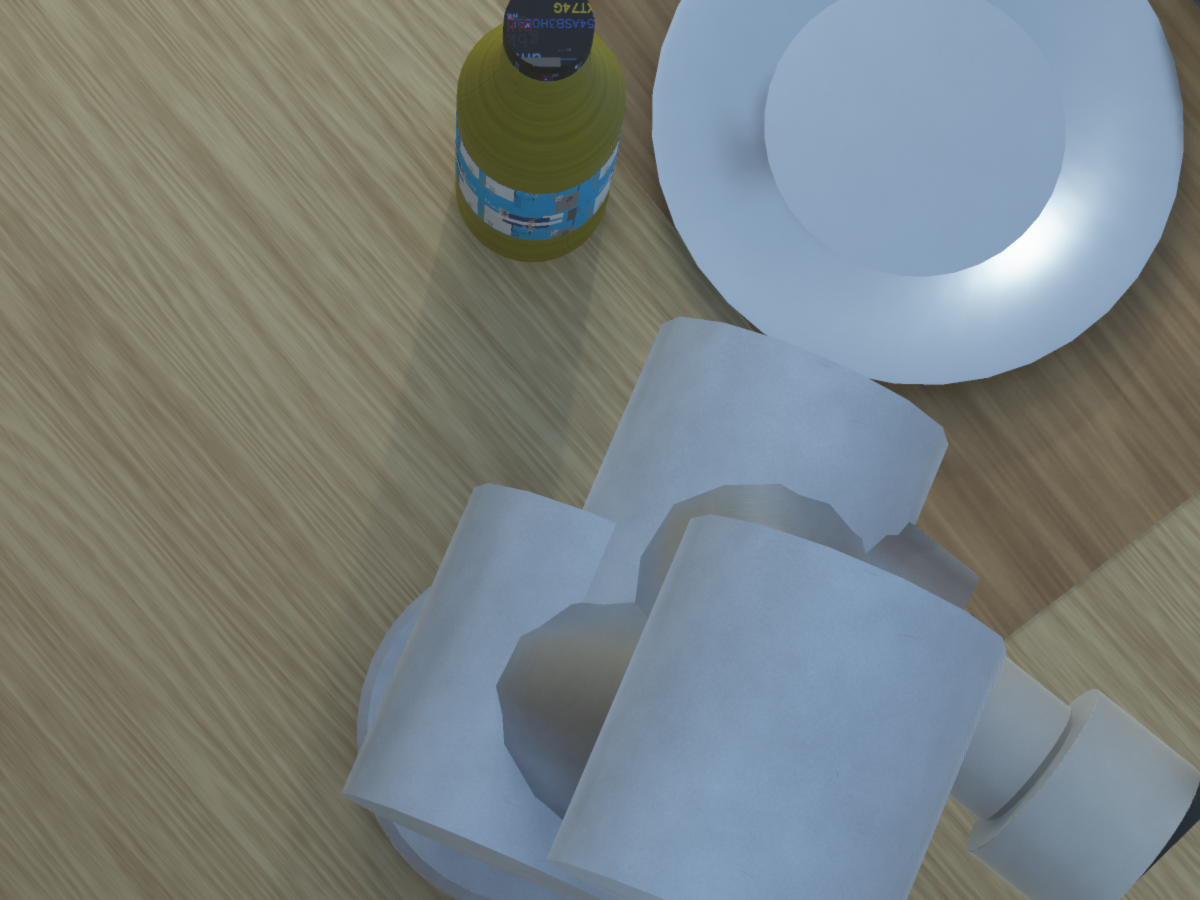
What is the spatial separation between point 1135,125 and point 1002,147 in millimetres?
52

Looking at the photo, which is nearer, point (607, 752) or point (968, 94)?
point (607, 752)

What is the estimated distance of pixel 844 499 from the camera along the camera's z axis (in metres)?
1.17

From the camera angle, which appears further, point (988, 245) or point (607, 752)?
point (988, 245)

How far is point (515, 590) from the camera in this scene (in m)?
1.18

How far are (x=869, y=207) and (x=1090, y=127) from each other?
0.304 ft

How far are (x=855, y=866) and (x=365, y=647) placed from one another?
37.1 centimetres

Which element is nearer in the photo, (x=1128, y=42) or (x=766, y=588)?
(x=766, y=588)

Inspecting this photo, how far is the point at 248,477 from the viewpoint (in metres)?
1.39

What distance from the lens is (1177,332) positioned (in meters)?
1.41

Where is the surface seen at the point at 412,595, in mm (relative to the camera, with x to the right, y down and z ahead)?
(-72, 56, 1385)

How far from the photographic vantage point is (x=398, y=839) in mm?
1336

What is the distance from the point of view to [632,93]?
4.657 ft

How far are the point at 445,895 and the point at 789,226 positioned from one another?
291 mm

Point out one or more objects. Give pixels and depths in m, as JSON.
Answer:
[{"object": "bottle", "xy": [538, 130], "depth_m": 1.245}]

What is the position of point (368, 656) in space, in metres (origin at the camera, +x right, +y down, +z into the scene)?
(-0.088, 0.079, 1.380)

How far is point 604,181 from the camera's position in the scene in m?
1.33

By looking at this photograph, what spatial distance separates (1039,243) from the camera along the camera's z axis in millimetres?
1410
